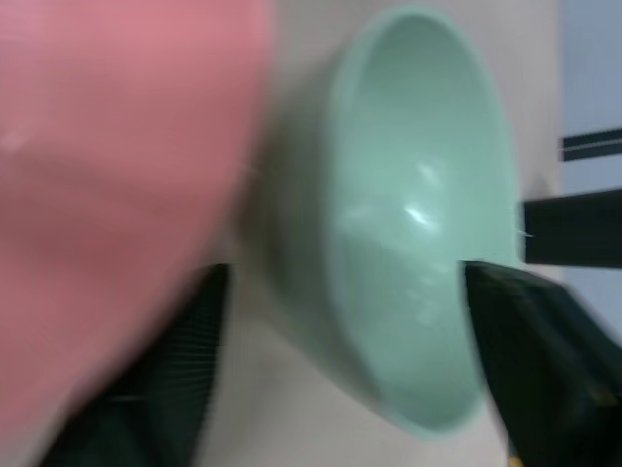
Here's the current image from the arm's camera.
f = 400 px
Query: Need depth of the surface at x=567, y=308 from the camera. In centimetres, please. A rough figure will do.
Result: About 7 cm.
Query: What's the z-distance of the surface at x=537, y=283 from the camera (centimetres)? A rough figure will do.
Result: Its depth is about 7 cm.
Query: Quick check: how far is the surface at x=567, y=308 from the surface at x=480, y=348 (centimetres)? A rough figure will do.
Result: Roughly 3 cm in a straight line.
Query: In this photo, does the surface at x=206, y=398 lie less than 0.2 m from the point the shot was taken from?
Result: Yes
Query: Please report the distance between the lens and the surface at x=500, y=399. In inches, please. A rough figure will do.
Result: 3 in or so.
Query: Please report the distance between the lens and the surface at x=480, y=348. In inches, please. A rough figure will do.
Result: 4 in from the camera.
